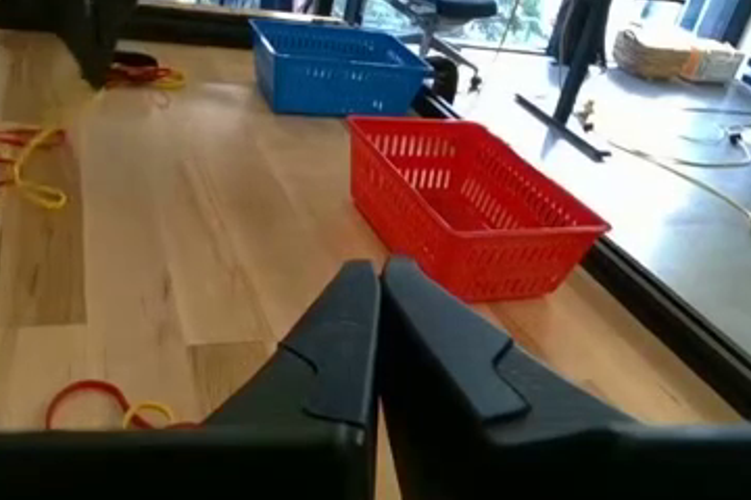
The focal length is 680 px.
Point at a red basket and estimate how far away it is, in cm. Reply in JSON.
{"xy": [462, 205], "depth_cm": 50.1}
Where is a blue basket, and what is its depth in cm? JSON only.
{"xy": [332, 69], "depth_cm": 58.7}
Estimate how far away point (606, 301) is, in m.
0.424
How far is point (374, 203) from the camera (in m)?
0.440
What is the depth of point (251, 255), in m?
0.398
